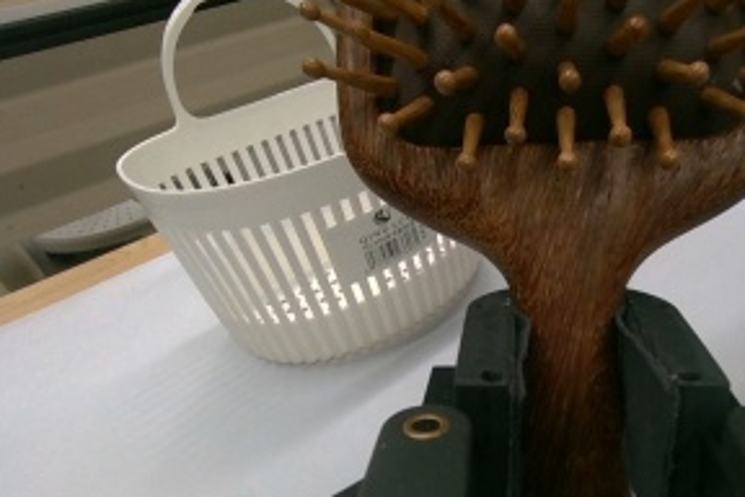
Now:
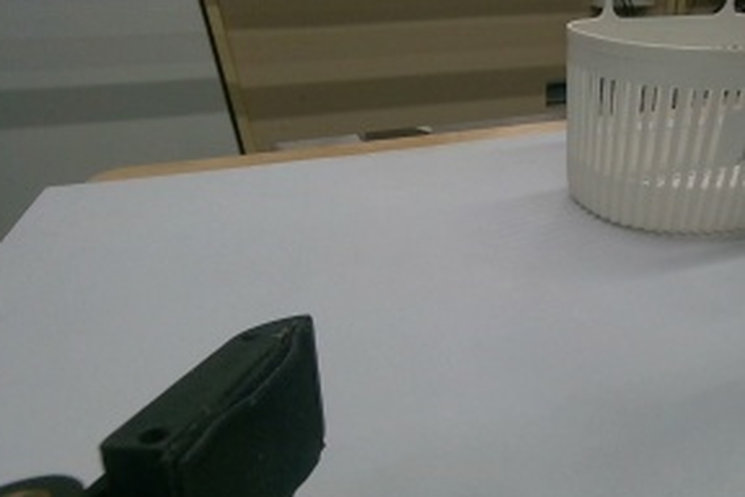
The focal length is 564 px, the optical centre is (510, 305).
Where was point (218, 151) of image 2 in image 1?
out of view
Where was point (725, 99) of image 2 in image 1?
[313, 222]
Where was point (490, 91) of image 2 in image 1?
hidden
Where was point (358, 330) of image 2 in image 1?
out of view
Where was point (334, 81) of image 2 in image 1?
[55, 158]
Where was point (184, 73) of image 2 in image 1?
out of view
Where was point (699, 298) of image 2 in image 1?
[357, 459]
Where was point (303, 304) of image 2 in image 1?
out of view
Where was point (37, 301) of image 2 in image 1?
out of view
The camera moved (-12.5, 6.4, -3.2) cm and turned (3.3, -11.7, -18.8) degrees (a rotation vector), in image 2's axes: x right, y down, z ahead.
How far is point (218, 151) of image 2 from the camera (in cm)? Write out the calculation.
Match in image 1: out of view, so can't triangulate
Depth by eye: about 130.0 cm
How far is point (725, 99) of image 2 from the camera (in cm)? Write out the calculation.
Match in image 1: (313, 222)
Lens distortion: small
Corrected for the turn = (313, 222) rotated by (-3.3, 11.7, 18.8) degrees = (464, 220)
Disparity in x = 464 - 725 = -261 px
Pixels from centre = 464 - 510 = -46 px
Depth = (focal length * move right - pixels from centre * move ahead) / disparity = (564 * (-12.5) - (-46) * (-3.2)) / (-261) = (-7050 - 147.2) / (-261) = -7197.2 / (-261) = 27.6 cm
